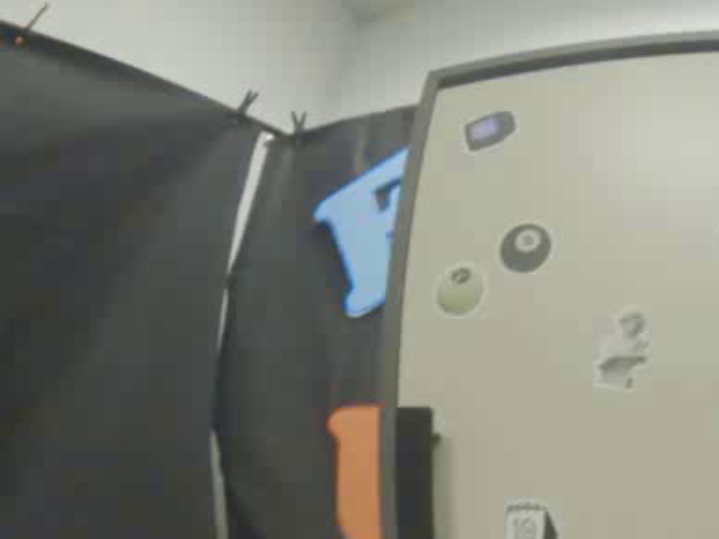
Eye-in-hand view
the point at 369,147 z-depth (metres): 1.35
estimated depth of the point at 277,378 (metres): 1.25
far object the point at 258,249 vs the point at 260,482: point at 258,249
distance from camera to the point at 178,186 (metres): 1.39
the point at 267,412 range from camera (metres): 1.23
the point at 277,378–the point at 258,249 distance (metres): 0.34
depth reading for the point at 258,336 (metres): 1.30
